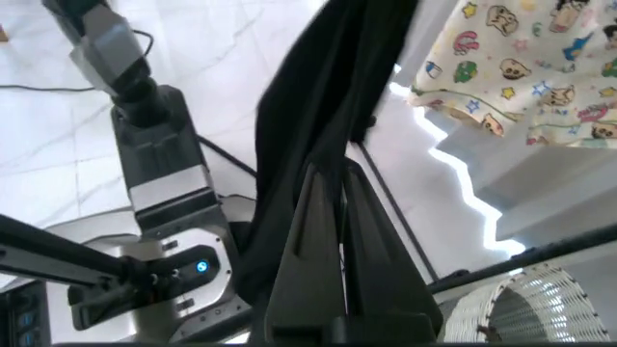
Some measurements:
**Tell me the distance from the viewpoint to the point at (x=558, y=173).**
103 centimetres, roughly.

**Quick one: the point at (x=387, y=115) nearer the lens than the point at (x=570, y=87)? (Y/N)**
N

**Tell me by how much the point at (x=219, y=72) is farther from the camera than the point at (x=523, y=55).**
83 centimetres behind.

**Distance of the point at (x=220, y=108) from camera < 60 centimetres? (Y/N)**
N

